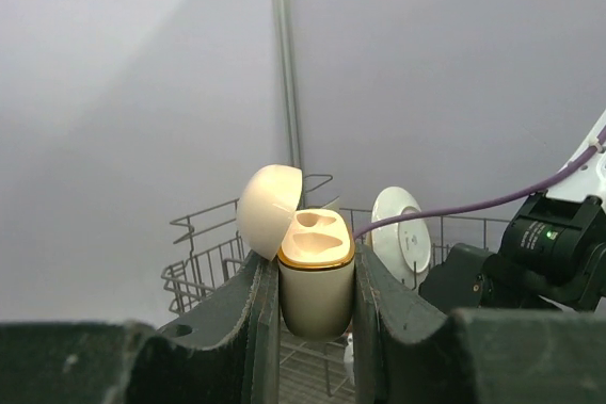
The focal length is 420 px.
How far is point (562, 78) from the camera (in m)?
0.720
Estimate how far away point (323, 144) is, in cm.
104.6
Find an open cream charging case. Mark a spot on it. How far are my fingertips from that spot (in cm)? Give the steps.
Where the fingertips would meet: at (318, 250), depth ≈ 14.9 cm
Open cream charging case: at (316, 300), depth ≈ 11.6 cm
Ahead = object depth − fingertip depth = 11.6 − 14.9 = -3.3 cm
Right of the fingertips ≈ 0.0 cm
Down from the fingertips ≈ 1.0 cm
Straight-line distance = √(ahead² + right² + down²) = √((-3.3)² + 0.0² + 1.0²) = 3.4 cm
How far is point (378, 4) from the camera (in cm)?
89.6
